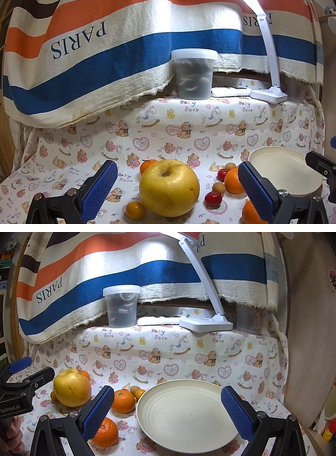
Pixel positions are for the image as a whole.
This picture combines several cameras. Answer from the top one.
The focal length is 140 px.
Q1. How much jaw opening does the lidded plastic tub at (194, 73) require? Roughly is fine. Tell me briefly.
A1. Approximately 8 cm.

Q2. what's the real distance the small yellow-orange fruit at (135, 210) to the lidded plastic tub at (194, 73)
Roughly is fine. Tell me briefly.
A2. About 26 cm apart.

Q3. How far does the big yellow apple-like fruit at (168, 188) lie from the point of view of this shot? Roughly is fine. Tell me briefly.
A3. That's 15 cm.

Q4. What depth does the camera see the small yellow-orange fruit at (135, 210) at? Roughly is fine. Tell me briefly.
A4. Close to 16 cm.

